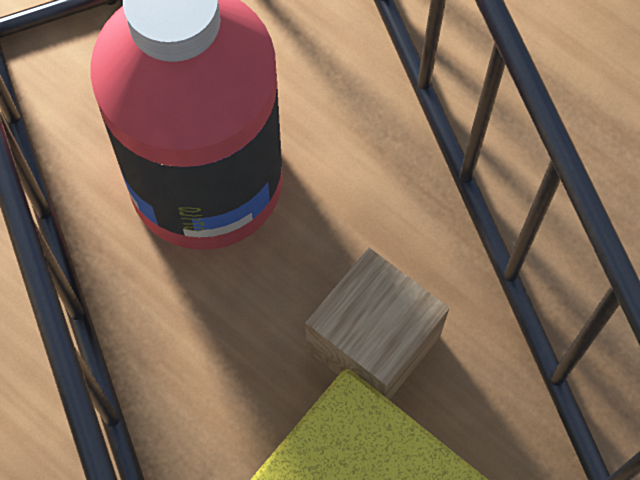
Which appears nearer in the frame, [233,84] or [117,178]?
[233,84]

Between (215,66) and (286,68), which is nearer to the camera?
(215,66)

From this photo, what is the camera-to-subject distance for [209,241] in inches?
20.95

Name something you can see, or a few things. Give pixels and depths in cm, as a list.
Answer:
- bottle (192, 116): 44.0 cm

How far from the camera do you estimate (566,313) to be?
532 millimetres

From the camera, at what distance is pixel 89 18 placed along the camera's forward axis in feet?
1.896

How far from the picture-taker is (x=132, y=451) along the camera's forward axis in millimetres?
504

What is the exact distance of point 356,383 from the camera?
0.490 metres

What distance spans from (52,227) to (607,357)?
9.02 inches

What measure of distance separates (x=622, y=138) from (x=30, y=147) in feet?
0.816

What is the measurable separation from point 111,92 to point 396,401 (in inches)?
6.63

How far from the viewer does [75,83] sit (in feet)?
1.860

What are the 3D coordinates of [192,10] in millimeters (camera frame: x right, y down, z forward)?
(-40, -72, 416)

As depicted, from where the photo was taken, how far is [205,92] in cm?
43.7

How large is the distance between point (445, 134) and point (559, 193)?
0.176 feet

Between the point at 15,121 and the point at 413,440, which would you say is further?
the point at 15,121

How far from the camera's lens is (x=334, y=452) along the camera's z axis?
481 millimetres

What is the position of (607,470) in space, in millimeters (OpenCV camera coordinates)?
(110, 88, 502)
